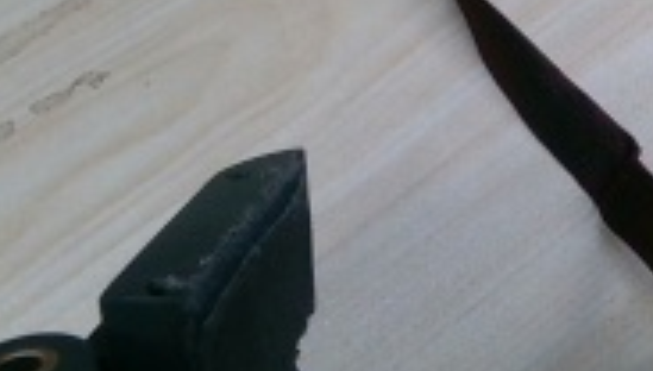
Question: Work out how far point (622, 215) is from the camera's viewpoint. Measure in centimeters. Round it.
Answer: The depth of point (622, 215) is 15cm.

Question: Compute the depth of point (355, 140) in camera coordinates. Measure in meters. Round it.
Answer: Looking through the camera, point (355, 140) is about 0.17m away.

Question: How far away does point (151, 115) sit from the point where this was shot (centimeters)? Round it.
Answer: Along the camera's viewing axis, point (151, 115) is 19cm out.

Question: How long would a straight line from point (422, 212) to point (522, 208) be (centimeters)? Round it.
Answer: The straight-line distance between point (422, 212) and point (522, 208) is 2cm.

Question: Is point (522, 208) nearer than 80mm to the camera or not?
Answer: no

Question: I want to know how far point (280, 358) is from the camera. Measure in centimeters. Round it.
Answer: Point (280, 358) has a depth from the camera of 9cm.

